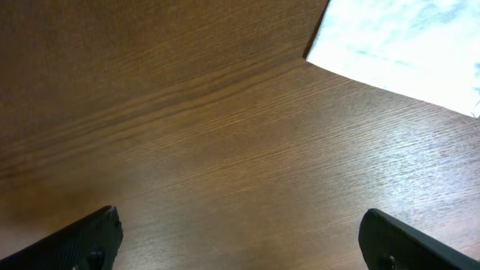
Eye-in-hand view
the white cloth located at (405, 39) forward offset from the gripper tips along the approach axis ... 17.1 cm
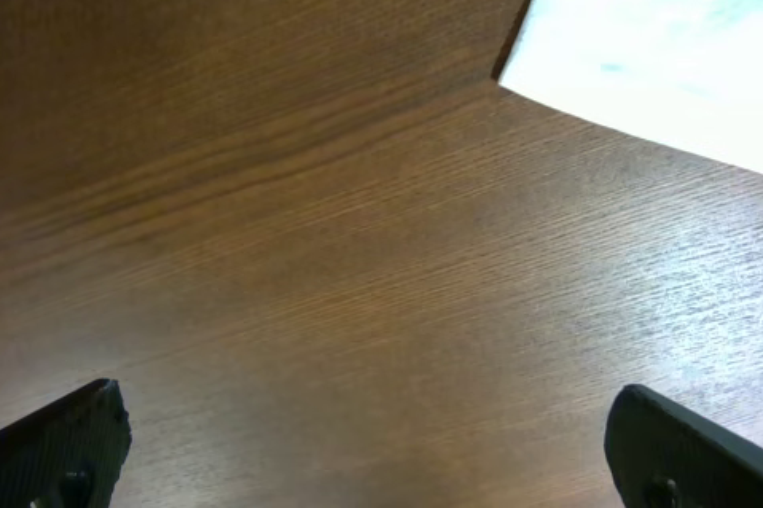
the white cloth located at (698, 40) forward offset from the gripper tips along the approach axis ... 17.1 cm
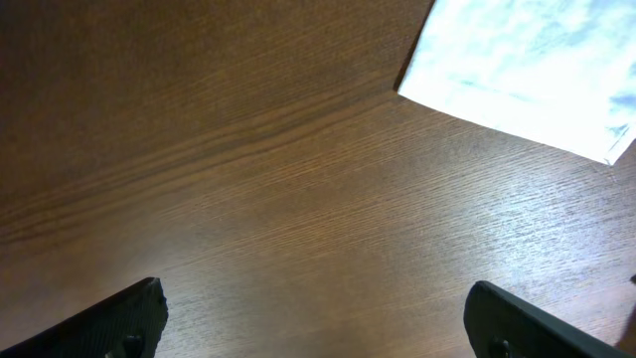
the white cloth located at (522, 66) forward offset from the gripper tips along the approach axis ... 17.1 cm
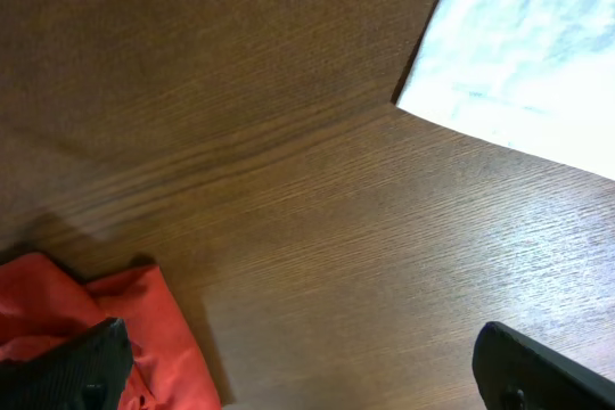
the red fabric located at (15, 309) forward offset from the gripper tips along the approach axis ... 14.1 cm
